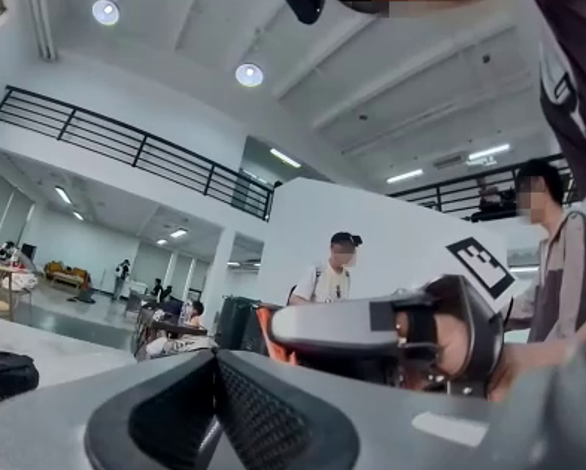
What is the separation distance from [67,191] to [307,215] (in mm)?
5538

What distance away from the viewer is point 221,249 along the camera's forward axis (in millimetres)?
4236

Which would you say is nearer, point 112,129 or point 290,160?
point 112,129

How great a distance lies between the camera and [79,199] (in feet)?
13.285

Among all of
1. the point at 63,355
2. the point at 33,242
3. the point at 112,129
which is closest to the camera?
the point at 63,355

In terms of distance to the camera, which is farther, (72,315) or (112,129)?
(112,129)

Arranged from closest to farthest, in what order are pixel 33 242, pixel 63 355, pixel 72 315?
pixel 63 355 < pixel 72 315 < pixel 33 242

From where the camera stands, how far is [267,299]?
4.177 m

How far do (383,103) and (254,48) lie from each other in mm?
3477

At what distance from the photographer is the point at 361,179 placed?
26.073 feet

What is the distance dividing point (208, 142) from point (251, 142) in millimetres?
1885

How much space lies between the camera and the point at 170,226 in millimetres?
4838

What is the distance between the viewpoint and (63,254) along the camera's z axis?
4.961 meters

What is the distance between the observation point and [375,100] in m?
5.585

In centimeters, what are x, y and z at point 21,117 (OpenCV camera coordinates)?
(-456.6, -232.1, 184.6)

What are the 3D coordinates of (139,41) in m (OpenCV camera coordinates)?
(-3.106, -4.657, 3.456)

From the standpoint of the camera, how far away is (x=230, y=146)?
4.793 meters

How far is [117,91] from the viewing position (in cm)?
317.5

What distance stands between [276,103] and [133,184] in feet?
14.620

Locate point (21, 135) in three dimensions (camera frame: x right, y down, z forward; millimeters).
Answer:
(-4354, -1871, 1824)

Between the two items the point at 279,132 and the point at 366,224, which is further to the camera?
the point at 279,132

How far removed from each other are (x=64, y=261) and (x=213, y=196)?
20.161ft

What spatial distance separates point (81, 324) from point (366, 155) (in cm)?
849.9
